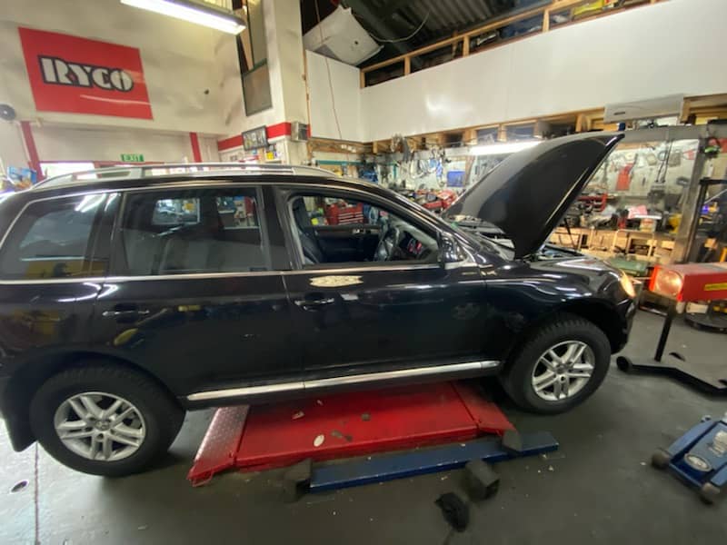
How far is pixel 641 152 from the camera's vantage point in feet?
12.6

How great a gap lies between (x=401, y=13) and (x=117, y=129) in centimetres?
607

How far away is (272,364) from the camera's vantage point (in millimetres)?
1626

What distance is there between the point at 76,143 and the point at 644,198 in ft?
31.3

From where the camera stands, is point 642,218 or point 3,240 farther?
point 642,218

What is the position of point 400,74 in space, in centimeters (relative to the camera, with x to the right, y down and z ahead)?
(79, -424, 625)

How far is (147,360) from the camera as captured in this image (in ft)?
4.87

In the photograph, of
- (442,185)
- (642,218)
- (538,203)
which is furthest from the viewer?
(442,185)

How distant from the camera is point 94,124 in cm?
539

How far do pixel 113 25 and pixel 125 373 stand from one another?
7.19 m

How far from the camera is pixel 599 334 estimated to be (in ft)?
6.32

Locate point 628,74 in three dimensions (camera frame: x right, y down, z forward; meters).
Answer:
(3.09, -2.30, 3.39)

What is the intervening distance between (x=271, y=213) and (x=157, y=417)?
127 cm

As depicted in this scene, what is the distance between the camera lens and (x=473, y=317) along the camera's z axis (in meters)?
1.76

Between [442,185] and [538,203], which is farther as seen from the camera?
[442,185]

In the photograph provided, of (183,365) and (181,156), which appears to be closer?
(183,365)

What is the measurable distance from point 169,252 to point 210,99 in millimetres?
6729

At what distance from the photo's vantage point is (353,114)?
20.1 feet

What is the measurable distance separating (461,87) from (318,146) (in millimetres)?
2793

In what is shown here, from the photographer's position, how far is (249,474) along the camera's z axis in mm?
1677

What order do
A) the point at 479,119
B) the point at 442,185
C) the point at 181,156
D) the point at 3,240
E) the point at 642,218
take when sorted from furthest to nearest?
the point at 181,156, the point at 442,185, the point at 479,119, the point at 642,218, the point at 3,240

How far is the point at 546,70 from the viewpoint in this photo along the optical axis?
3.88 metres

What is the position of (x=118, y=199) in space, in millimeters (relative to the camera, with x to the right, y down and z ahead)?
(-1235, -369, 1468)
